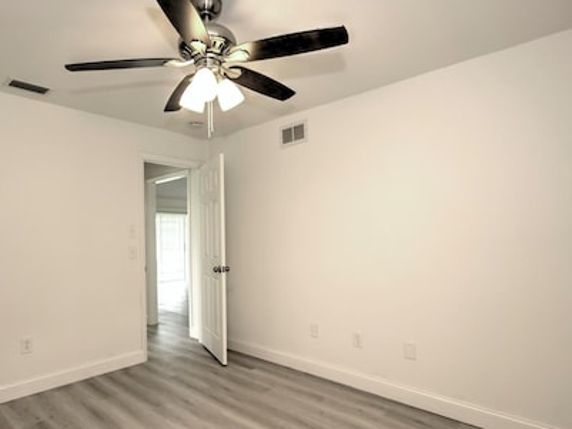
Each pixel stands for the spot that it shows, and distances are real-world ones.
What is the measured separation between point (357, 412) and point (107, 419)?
72.0 inches

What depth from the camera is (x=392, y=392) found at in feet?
9.93

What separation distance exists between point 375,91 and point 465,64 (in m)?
0.64

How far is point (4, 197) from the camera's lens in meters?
2.70

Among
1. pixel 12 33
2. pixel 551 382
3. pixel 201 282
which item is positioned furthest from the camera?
pixel 201 282

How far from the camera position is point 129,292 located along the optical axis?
3.53 metres

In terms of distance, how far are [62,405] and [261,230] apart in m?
2.41

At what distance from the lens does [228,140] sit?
169 inches

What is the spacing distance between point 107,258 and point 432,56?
317 cm

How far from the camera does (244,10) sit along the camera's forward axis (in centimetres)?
197

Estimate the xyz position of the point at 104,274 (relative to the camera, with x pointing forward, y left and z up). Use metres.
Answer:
(3.35, 1.78, -0.59)

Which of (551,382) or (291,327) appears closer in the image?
(551,382)

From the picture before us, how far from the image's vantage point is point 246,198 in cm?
412

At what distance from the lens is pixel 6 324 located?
2.64 metres

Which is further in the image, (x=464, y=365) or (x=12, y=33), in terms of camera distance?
(x=464, y=365)

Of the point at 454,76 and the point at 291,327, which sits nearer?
the point at 454,76

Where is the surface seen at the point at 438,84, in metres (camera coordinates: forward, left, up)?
(2.94, -1.07, 0.93)

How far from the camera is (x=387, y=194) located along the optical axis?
124 inches

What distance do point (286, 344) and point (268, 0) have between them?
9.83 feet

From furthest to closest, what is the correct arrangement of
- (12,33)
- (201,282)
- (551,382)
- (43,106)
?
(201,282)
(43,106)
(551,382)
(12,33)

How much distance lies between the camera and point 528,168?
2.61m

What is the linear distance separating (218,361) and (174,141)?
96.4 inches

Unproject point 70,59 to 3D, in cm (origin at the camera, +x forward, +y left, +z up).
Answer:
(229, 143, 102)
